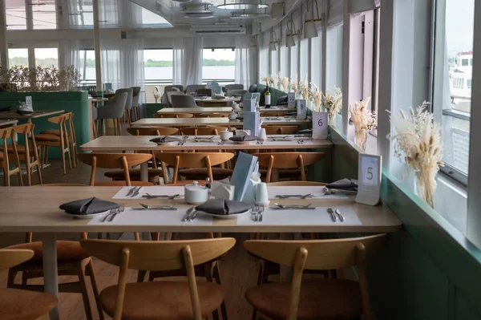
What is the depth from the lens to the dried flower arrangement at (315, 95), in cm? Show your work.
Edges: (315, 84), (315, 111)
Actual size across the view ≈ 31.2 cm
Size in the image = 111 - 84 = 27 px
Focal length ≈ 620 px
Depth = focal length * actual size / size in the image = 620 * 31.2 / 27 = 716.4 cm
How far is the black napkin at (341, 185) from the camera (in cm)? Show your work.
Edges: (327, 184), (357, 186)
Actual size across the view ≈ 16.0 cm
Size in the image = sqrt((357 - 327)^2 + (186 - 184)^2) = 30 px
Depth = focal length * actual size / size in the image = 620 * 16.0 / 30 = 330.7 cm
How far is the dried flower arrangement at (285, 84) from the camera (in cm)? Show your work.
Edges: (285, 76), (285, 91)
Actual size across the view ≈ 27.4 cm
Size in the image = 91 - 76 = 15 px
Depth = focal length * actual size / size in the image = 620 * 27.4 / 15 = 1132.5 cm
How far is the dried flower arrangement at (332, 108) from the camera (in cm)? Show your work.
Edges: (333, 89), (333, 125)
Actual size across the view ≈ 35.6 cm
Size in the image = 125 - 89 = 36 px
Depth = focal length * actual size / size in the image = 620 * 35.6 / 36 = 613.1 cm
